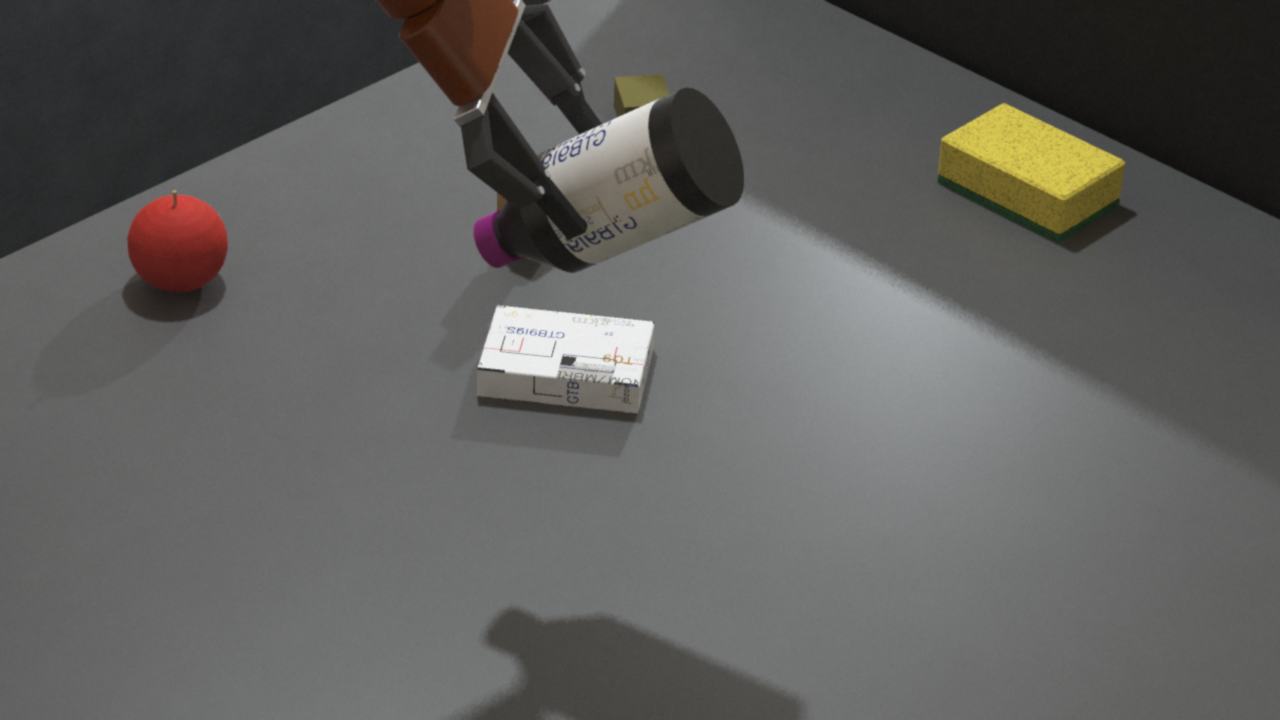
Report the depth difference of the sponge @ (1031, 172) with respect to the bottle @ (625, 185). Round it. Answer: About 0.5 metres.
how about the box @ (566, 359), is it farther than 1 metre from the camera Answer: yes
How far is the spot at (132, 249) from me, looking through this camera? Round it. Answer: Looks like 2.1 metres.
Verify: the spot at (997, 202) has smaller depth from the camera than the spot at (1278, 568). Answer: no
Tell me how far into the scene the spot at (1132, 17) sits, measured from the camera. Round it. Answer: About 2.3 metres.
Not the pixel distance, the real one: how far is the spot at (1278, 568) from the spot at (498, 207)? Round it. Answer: Close to 0.6 metres.
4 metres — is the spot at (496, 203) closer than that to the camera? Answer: yes
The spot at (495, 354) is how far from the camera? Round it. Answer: That's 2.0 metres.
